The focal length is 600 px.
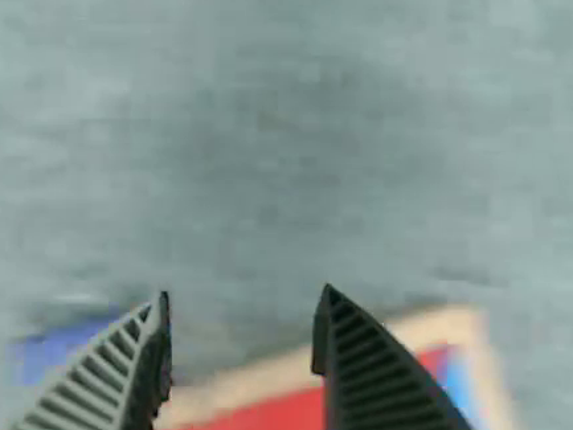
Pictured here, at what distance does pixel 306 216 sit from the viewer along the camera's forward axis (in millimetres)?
182

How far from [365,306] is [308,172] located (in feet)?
0.146

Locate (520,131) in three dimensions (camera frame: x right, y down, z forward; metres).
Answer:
(0.069, -0.025, 0.189)

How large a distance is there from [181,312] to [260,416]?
0.038 meters

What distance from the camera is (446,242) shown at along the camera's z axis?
0.616 feet

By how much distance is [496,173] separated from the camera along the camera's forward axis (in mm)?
188

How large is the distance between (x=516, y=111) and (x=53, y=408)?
0.514 feet

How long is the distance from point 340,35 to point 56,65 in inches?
3.33

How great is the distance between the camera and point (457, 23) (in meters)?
0.187

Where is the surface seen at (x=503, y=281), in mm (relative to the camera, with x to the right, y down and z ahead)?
(66, 20, 193)

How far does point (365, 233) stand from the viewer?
184 mm

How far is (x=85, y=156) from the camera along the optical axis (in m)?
0.180

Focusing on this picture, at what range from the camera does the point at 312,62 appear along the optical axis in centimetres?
18.1

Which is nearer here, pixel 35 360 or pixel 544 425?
pixel 35 360

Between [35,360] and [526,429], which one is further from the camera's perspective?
[526,429]

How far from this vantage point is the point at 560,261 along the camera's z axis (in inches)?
7.69

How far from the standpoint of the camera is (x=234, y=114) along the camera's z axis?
179 millimetres

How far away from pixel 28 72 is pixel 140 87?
0.112 ft

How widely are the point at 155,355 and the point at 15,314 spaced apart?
95 millimetres

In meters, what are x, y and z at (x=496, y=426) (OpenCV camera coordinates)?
(0.066, 0.067, 0.197)
